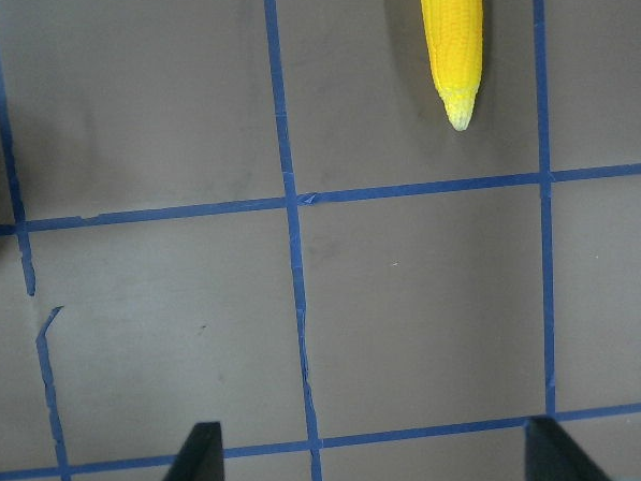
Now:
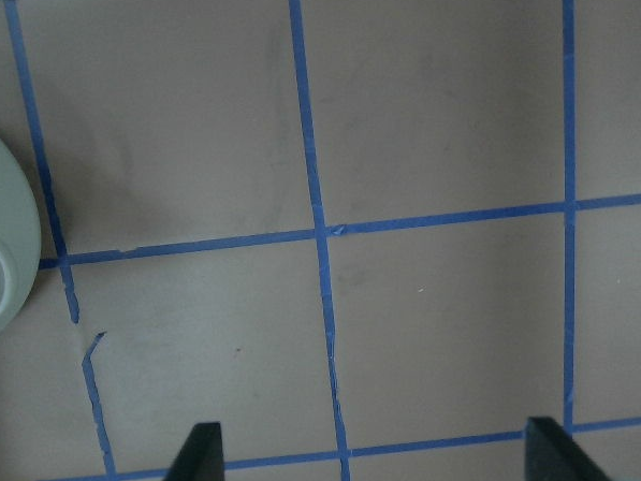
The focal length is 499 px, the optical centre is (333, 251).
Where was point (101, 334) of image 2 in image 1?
[58, 308]
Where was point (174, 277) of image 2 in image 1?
[137, 247]
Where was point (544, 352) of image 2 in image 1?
[525, 332]
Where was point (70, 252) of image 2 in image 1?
[28, 219]
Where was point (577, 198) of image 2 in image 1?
[551, 169]
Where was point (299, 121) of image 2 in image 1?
[269, 86]
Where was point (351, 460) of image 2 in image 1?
[323, 451]
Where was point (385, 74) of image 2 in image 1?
[357, 39]
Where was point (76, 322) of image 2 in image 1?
[32, 295]
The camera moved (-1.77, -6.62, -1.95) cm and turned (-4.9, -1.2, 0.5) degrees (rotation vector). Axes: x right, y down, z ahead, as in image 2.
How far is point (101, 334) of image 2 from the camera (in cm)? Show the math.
Match in image 1: (58, 308)
Lens distortion: small
With the camera's turn undone = (58, 308) rotated by (4.9, 1.2, -0.5) degrees = (73, 267)
Shift in y = 267 - 334 = -67 px
Pixels from centre = 267 - 251 = 16 px
Depth = (focal length · move down - pixels from centre · move ahead) / shift = (499 · (-6.62) - 16 · (-1.95)) / (-67) = (-3303.38 - (-31.2)) / (-67) = -3272.18 / (-67) = 48.8 cm
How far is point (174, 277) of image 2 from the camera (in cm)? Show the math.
Match in image 1: (137, 247)
Lens distortion: small
With the camera's turn undone = (137, 247) rotated by (4.9, 1.2, -0.5) degrees = (148, 206)
Shift in y = 206 - 277 = -71 px
Pixels from centre = 206 - 251 = -45 px
Depth = (focal length · move down - pixels from centre · move ahead) / shift = (499 · (-6.62) - (-45) · (-1.95)) / (-71) = (-3303.38 - 87.75) / (-71) = -3391.13 / (-71) = 47.8 cm
